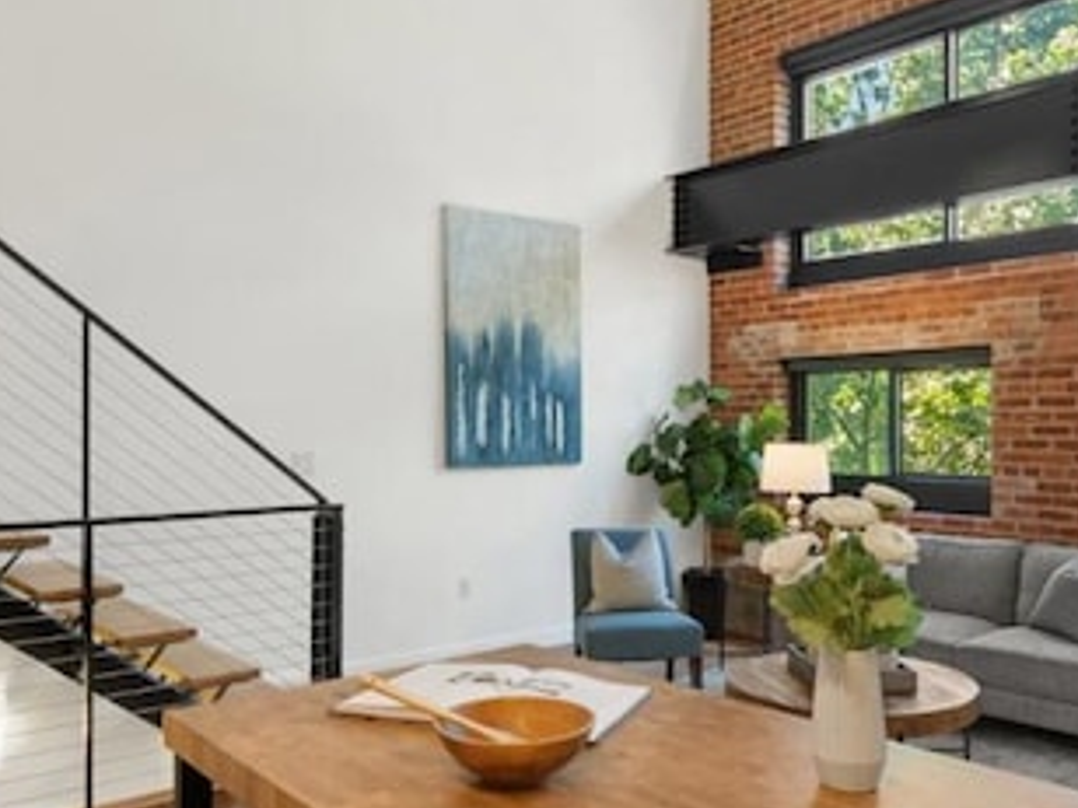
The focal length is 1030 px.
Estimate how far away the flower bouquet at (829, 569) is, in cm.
134.9
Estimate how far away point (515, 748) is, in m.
1.315
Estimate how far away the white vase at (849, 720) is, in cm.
131.5
